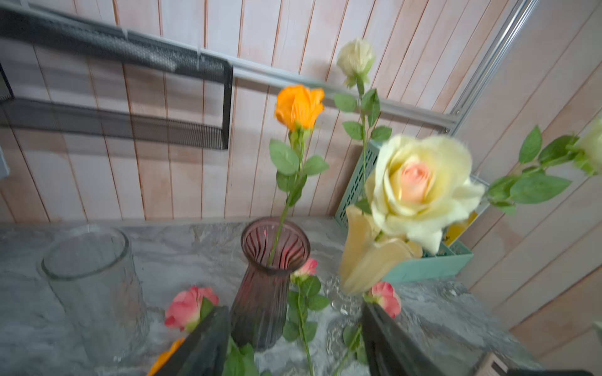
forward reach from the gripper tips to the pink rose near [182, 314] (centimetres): 16.5
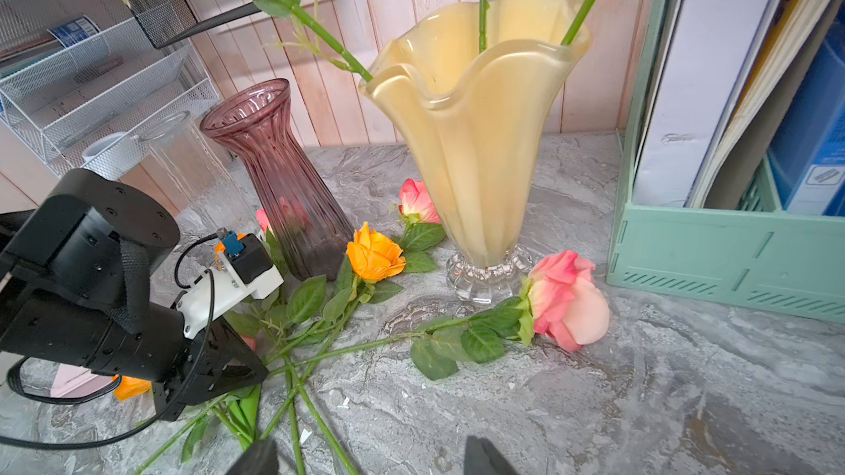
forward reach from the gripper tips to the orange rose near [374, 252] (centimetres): 27.7
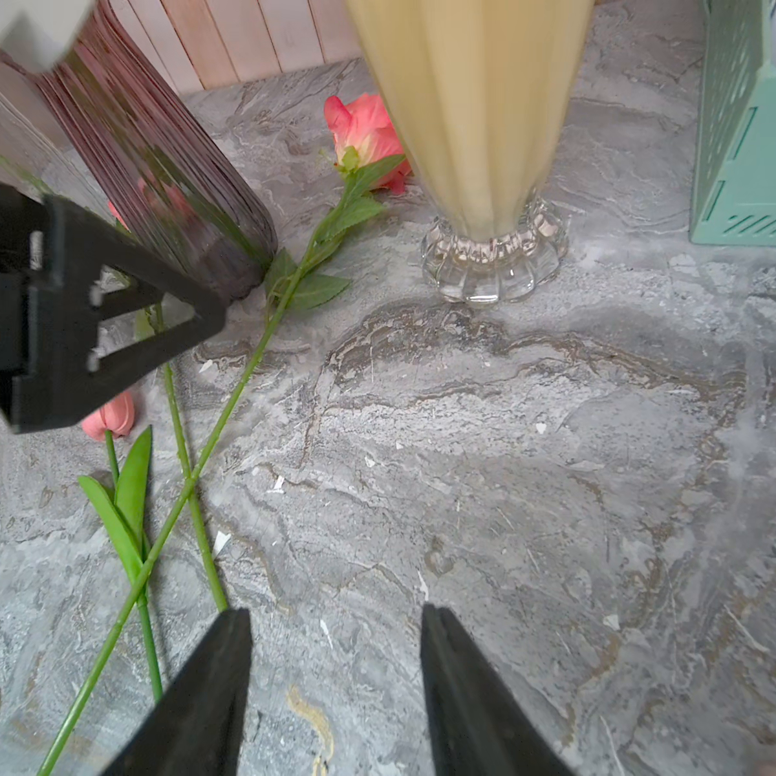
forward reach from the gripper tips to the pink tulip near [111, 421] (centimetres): 21.2
